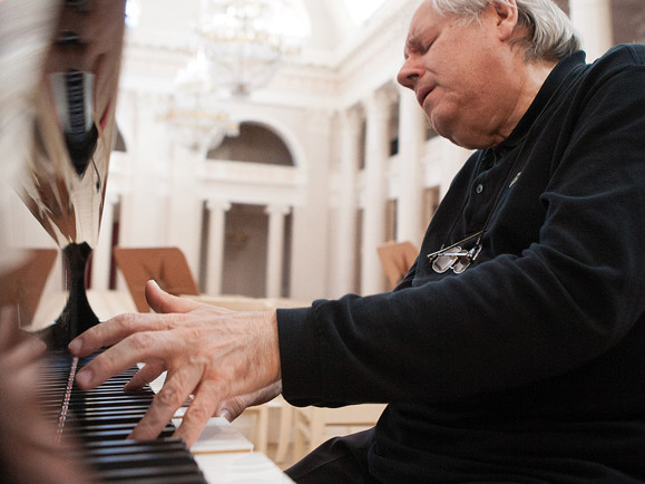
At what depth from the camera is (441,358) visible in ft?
2.18

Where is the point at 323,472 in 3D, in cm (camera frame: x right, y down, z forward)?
(0, 44, 118)

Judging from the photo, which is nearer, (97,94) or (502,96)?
(97,94)

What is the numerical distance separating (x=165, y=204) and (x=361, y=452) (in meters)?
14.8

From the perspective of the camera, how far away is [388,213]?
15.4 metres

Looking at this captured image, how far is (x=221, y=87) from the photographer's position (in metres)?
10.3

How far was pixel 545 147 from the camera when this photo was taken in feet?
3.17

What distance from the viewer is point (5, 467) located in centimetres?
32

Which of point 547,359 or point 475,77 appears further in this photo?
point 475,77

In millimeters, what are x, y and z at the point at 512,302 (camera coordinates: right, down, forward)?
(206, 66, 678)

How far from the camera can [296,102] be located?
53.8 ft

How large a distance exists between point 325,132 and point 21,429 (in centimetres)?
1664

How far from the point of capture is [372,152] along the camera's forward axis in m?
15.0

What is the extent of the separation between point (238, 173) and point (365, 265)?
428cm

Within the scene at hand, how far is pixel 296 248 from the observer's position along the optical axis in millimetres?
16501

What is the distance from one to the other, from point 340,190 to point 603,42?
371 inches

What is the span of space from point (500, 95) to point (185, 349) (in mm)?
859

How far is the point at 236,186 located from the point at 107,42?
15.9 meters

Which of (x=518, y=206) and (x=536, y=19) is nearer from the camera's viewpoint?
(x=518, y=206)

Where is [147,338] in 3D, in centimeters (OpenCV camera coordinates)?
(-18, 10, 64)

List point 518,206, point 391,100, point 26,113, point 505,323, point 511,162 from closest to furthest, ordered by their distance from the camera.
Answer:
point 26,113, point 505,323, point 518,206, point 511,162, point 391,100

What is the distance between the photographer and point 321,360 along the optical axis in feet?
2.13

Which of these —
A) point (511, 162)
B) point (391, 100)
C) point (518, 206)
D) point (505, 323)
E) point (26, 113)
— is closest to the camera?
point (26, 113)
